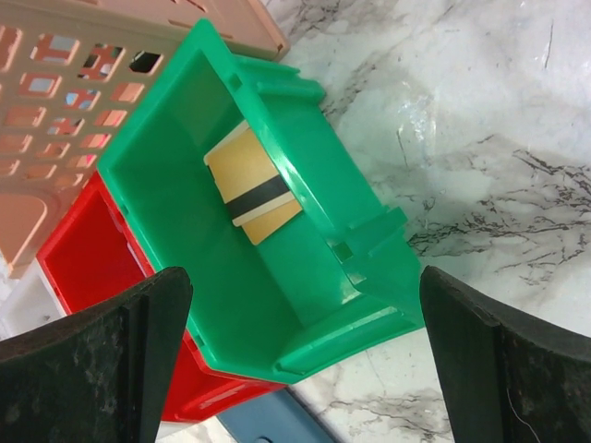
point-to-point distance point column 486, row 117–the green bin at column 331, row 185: 3.5 inches
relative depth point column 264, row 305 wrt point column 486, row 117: 2.5 inches
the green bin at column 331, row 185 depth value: 7.3 inches
